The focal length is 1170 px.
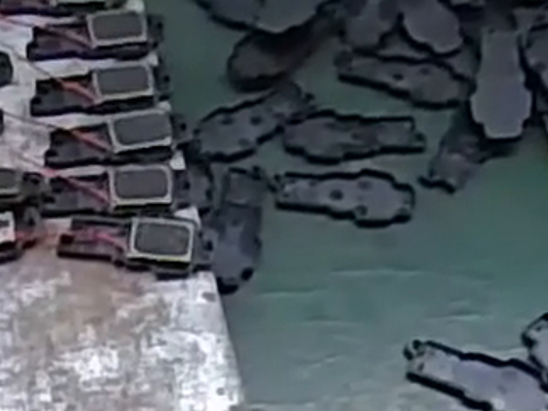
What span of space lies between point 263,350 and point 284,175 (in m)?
0.054

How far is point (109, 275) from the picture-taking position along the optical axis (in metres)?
0.292

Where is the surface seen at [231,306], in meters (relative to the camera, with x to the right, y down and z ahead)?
(-0.011, 0.027, 0.309)

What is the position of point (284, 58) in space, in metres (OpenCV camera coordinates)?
(0.003, -0.043, 0.353)

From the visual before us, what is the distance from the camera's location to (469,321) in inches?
12.30

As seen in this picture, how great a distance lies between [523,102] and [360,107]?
0.046 meters

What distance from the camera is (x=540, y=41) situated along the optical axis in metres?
0.360

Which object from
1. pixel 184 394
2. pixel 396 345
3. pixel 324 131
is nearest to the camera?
pixel 184 394

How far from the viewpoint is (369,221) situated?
1.077ft

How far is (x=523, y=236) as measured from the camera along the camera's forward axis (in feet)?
1.085

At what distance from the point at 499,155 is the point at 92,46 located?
120 mm

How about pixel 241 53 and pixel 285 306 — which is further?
pixel 241 53

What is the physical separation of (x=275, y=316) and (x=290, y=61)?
8.4 centimetres

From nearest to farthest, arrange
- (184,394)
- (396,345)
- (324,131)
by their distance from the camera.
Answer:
(184,394), (396,345), (324,131)

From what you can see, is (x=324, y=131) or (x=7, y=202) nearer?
(x=7, y=202)

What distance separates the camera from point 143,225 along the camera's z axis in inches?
11.62

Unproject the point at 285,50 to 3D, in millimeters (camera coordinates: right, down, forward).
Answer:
(3, -46, 354)

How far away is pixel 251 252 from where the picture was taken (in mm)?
318

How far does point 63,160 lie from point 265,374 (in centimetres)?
7.7

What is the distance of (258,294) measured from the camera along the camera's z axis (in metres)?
0.312

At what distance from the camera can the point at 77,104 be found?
0.319 meters

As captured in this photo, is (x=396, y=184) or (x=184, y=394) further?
(x=396, y=184)

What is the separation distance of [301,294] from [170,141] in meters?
0.053
